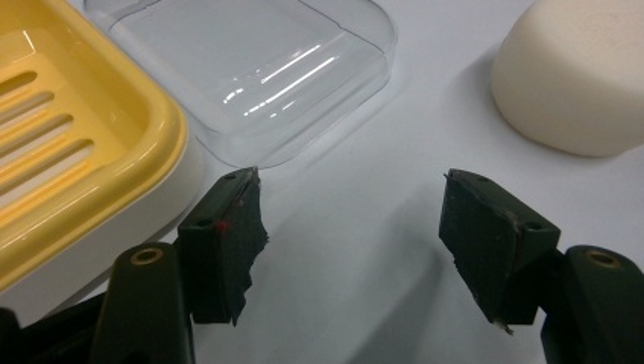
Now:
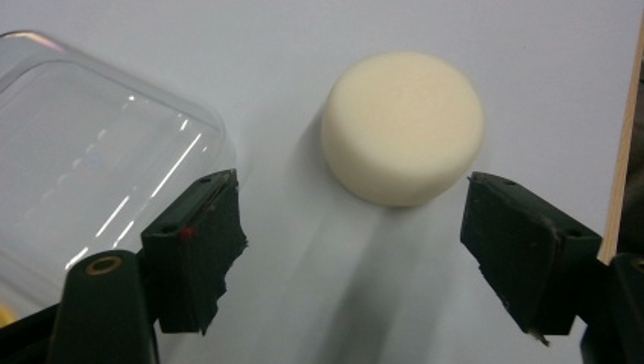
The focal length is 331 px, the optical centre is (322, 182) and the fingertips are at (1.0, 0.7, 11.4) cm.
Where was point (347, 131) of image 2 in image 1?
[550, 38]
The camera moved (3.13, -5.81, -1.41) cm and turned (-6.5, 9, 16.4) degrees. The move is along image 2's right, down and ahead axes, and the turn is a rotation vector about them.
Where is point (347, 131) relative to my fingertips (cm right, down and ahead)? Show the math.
Match in image 1: (550, 38)
Lens distortion: small
Without the rotation = (550, 38) rotated by (6.5, -9, -16.4) degrees = (440, -46)
Shift in y = -46 - 131 = -177 px
Pixels from centre = -46 - 182 = -228 px
Depth = (focal length * move down - pixels from centre * move ahead) / shift = (331 * (-5.81) - (-228) * (-1.41)) / (-177) = (-1923.11 - 321.48) / (-177) = -2244.59 / (-177) = 12.7 cm
Right of the camera = (x - centre x) * depth / focal length = (347 - 322) * 12.7 / 331 = 1.0 cm
Down from the camera = (y - centre y) * depth / focal length = (131 - 182) * 12.7 / 331 = -2.0 cm
From the fingertips = (right, down, depth) - fingertips = (1.0, -2.0, 12.7) - (1.0, 0.7, 11.4) = (0.0, -2.7, 1.3) cm
Would closing now pinch that exact spot? no
